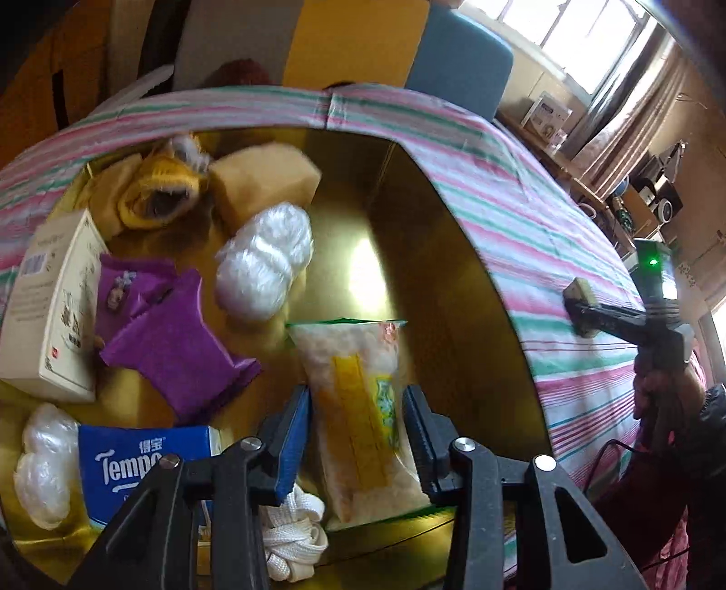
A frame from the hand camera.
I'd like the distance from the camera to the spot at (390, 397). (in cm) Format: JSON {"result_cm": 10.9}
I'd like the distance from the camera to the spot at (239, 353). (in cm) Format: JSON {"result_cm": 14.1}
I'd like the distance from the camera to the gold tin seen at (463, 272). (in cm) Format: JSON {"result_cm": 15.9}
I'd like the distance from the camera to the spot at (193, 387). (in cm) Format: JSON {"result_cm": 9.6}
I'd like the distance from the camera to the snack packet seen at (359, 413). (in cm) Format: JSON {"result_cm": 10.3}
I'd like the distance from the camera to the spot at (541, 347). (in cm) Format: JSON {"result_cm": 21.2}
